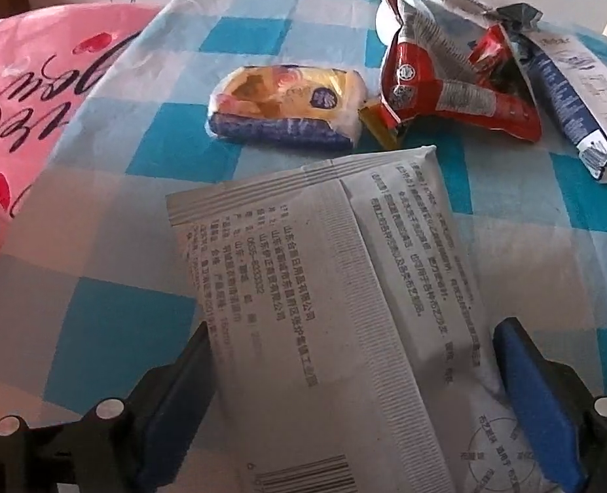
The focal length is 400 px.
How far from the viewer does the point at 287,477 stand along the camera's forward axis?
0.297 feet

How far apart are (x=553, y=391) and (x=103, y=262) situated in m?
0.166

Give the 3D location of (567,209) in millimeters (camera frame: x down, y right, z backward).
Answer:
(-18, 138, -178)

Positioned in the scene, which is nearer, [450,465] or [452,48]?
[450,465]

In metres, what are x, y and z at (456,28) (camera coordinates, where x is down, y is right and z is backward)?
(-0.134, 0.091, -0.207)

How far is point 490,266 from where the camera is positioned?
0.160 meters

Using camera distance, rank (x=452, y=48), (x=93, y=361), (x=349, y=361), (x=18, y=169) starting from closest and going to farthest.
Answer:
(x=349, y=361), (x=93, y=361), (x=452, y=48), (x=18, y=169)

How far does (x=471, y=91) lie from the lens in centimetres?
17.7

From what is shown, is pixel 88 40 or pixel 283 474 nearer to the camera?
pixel 283 474

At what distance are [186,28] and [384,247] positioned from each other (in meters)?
0.246

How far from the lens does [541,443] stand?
0.071 meters

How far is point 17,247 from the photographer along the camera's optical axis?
0.159m

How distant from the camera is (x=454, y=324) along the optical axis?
10.1 cm

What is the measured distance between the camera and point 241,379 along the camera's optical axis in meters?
0.103

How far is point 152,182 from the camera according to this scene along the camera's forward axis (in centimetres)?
18.1

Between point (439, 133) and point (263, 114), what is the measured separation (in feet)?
0.312

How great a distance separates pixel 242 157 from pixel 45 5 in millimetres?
2011

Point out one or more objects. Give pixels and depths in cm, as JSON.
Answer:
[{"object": "white packet", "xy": [359, 363], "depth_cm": 10.0}]
